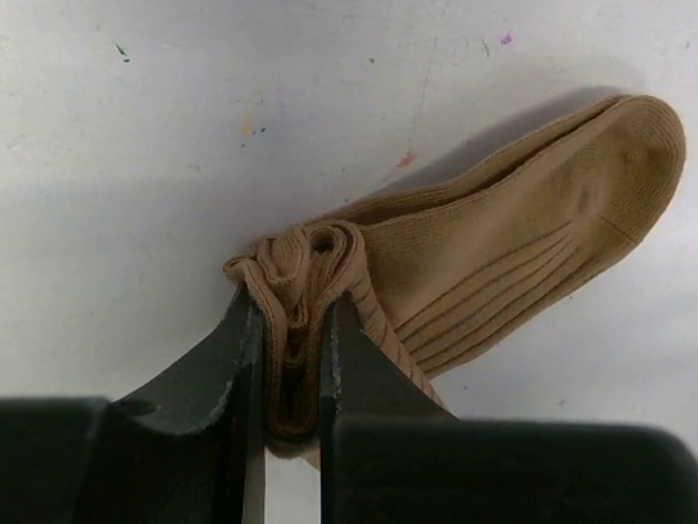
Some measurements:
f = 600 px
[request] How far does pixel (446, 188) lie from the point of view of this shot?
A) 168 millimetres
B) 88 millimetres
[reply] A
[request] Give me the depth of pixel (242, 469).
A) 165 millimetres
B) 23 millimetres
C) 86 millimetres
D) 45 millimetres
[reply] C
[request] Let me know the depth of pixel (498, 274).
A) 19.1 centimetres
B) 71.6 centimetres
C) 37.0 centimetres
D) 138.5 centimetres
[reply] A
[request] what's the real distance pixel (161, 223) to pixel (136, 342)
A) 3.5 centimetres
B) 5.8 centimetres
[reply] A
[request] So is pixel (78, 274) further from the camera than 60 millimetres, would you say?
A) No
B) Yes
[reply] B
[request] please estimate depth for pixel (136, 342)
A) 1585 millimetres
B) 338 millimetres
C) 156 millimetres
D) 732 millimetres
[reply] C
